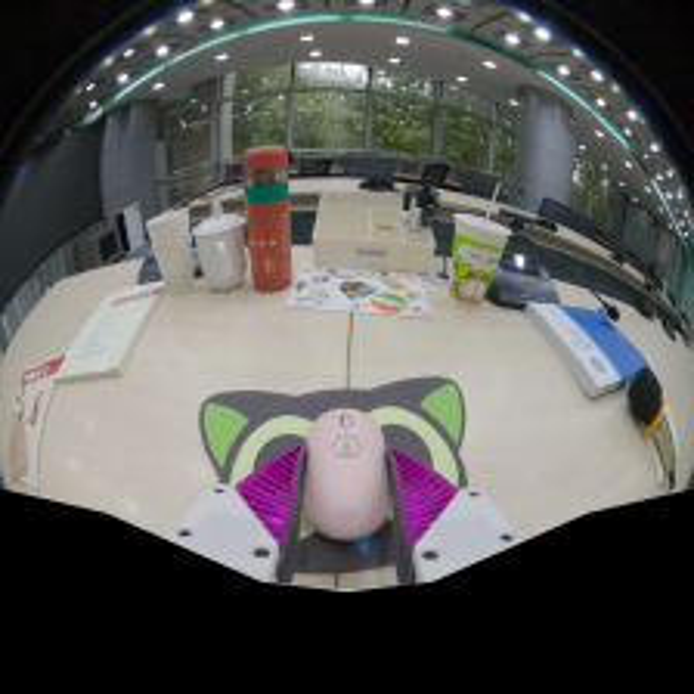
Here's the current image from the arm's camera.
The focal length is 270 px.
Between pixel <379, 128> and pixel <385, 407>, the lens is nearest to pixel <385, 407>.
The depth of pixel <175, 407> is 8.9 inches.
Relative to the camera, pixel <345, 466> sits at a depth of 5.4 inches.
